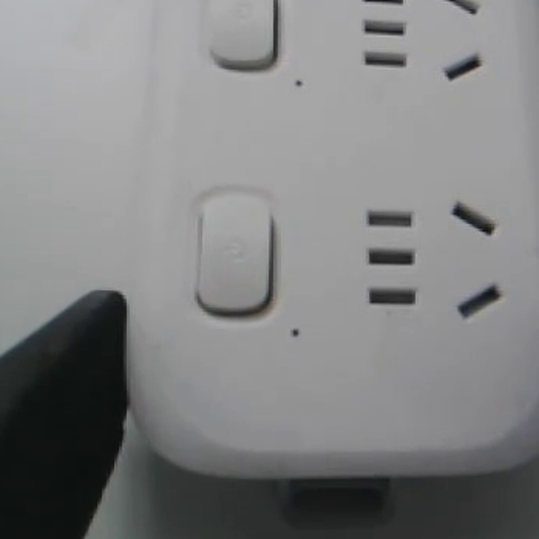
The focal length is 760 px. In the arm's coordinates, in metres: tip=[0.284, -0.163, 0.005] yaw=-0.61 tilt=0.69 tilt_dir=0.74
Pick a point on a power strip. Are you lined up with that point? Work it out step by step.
Power strip: pixel (351, 312)
Going straight down, the gripper lands at: (356, 373)
Offset right in the image ≈ -0.002 m
Offset up in the image ≈ 0.008 m
Image right, in the arm's axes = (cos(yaw), sin(yaw)) = (cos(-0.61), sin(-0.61)) = (0.820, -0.573)
Image up, in the arm's axes = (-sin(yaw), cos(yaw)) = (0.573, 0.820)
Move = offset right · image right + offset up · image up = -0.002 · (0.820, -0.573) + 0.008 · (0.573, 0.820) = (0.003, 0.008) m
Target = tip + move = (0.284, -0.163) + (0.003, 0.008) = (0.287, -0.155) m
Length of the move = √(0.003² + 0.008²) = 0.009 m
Lined up (within 0.02 m)? 0.009 < 0.02, so yes
